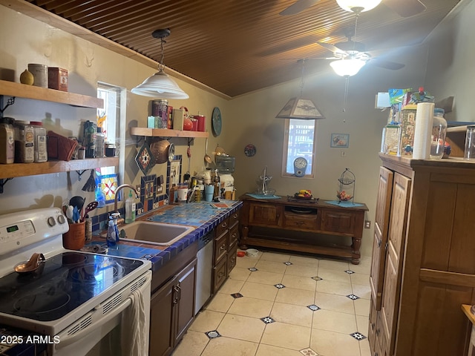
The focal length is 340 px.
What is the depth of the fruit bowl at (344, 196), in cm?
481.1
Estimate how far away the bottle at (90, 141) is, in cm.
206.1
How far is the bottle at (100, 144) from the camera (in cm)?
210.5
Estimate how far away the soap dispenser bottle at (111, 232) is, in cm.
210.9
